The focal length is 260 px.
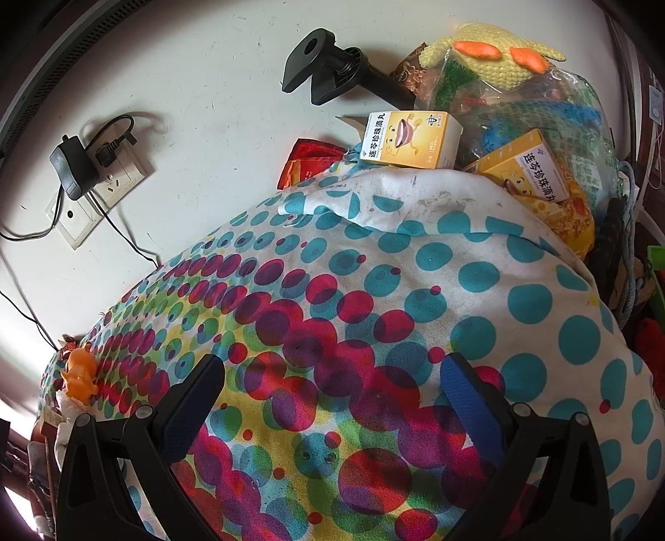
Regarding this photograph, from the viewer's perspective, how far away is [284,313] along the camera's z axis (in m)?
0.18

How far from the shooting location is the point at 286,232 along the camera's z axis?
0.804 ft

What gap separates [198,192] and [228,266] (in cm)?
12.4

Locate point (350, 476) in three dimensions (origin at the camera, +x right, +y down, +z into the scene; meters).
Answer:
(0.009, 0.090, 0.095)

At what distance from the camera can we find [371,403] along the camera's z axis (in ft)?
0.38

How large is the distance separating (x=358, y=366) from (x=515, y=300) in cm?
9.3

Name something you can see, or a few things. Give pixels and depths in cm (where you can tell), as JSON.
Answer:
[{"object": "yellow knitted toy", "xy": [495, 56]}, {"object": "dotted bedspread", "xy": [374, 300], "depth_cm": 15.7}, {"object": "wall socket", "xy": [103, 186]}, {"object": "orange figurine", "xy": [81, 371]}, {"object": "black clamp stand", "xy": [328, 71], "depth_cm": 20.1}]

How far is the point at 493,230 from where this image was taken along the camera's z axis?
13.0cm

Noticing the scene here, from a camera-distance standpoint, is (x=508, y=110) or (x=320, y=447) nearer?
(x=320, y=447)

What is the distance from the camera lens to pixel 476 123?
0.623ft

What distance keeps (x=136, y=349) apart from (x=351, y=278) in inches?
9.67

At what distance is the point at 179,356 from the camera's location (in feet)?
0.61

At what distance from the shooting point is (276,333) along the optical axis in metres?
0.17

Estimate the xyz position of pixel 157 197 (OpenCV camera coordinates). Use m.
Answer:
(-0.222, -0.110, 0.261)

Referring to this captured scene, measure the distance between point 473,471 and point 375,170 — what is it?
210 mm

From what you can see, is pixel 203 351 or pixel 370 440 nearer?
pixel 370 440

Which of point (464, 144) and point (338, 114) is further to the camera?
point (338, 114)

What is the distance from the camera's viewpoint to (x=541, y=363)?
8.8cm
